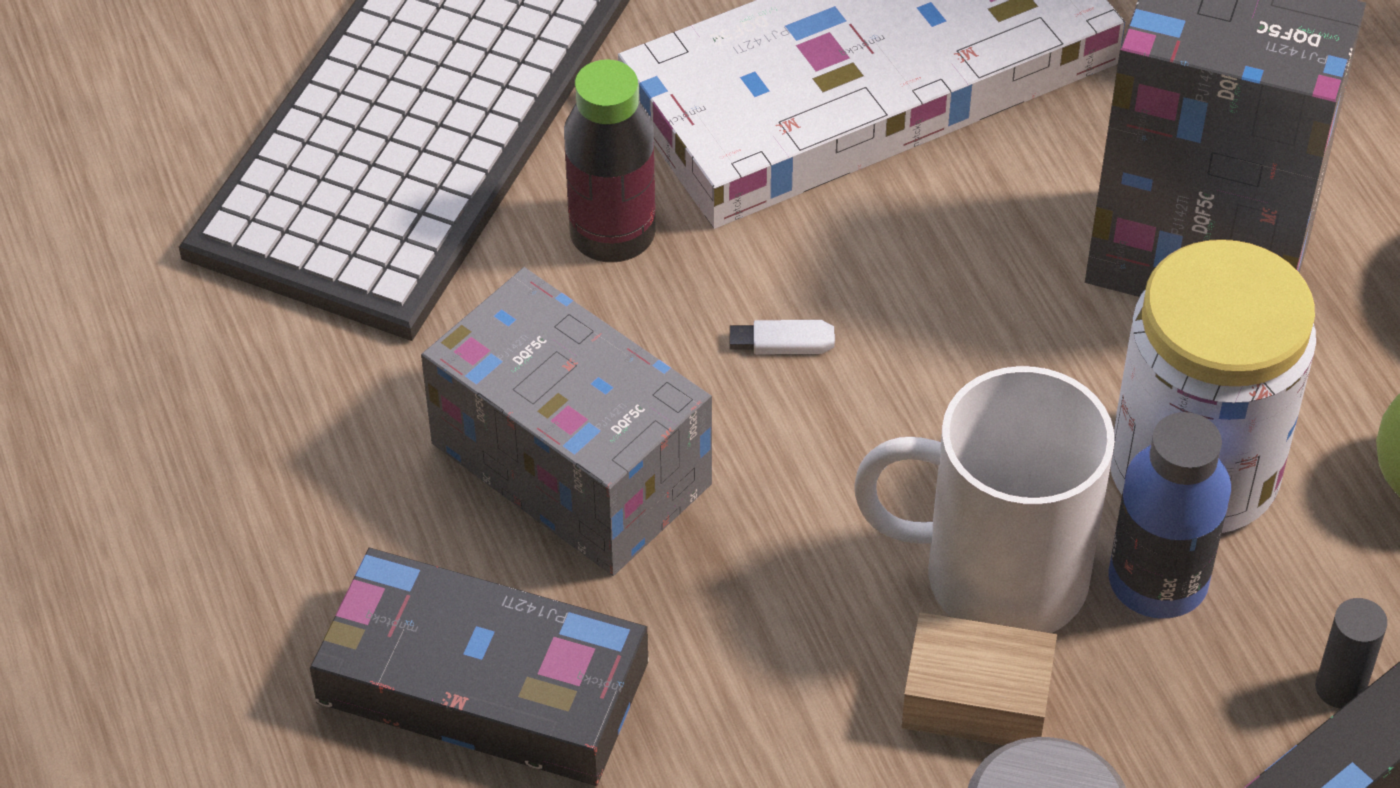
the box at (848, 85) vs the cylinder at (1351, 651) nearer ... the cylinder
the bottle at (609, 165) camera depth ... 1.5 m
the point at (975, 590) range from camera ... 1.4 m
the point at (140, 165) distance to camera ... 1.6 m
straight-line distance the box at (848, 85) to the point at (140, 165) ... 0.4 m
